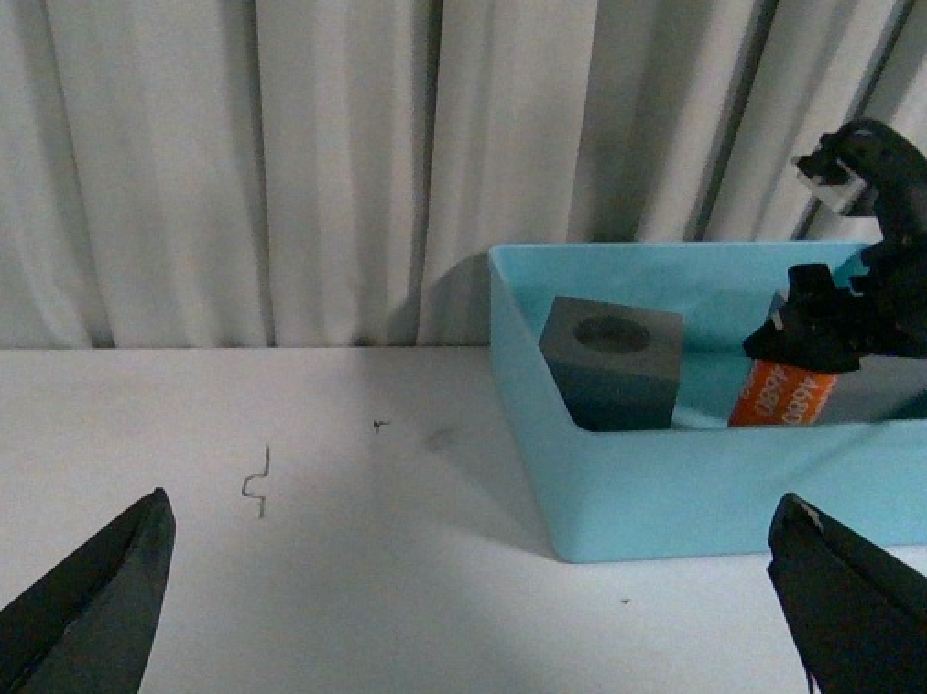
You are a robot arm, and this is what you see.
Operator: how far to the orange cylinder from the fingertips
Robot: 15.2 inches
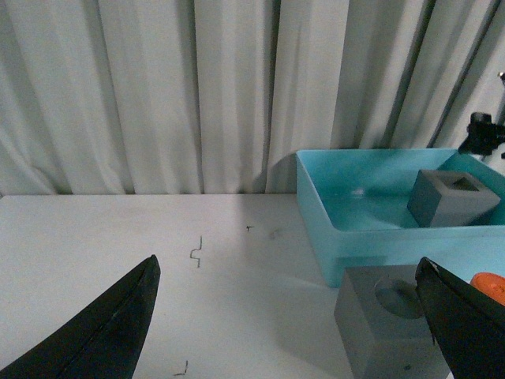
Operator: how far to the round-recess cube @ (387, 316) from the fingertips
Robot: 9.3 inches
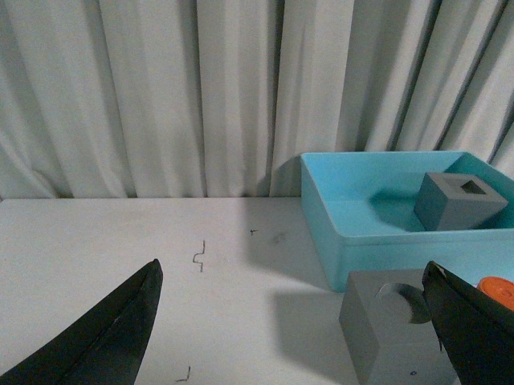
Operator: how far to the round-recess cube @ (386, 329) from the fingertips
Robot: 9.1 inches
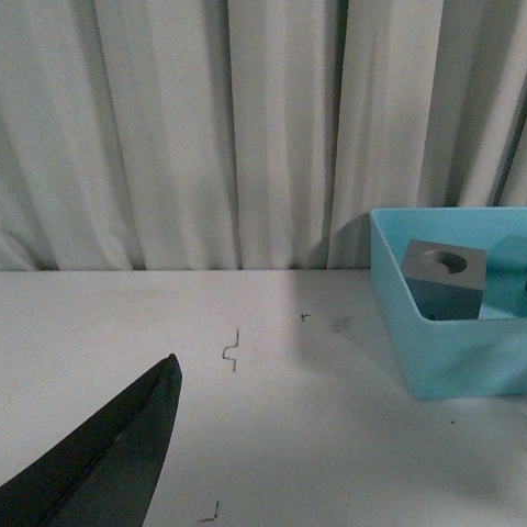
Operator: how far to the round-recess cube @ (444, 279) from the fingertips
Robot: 14.9 inches
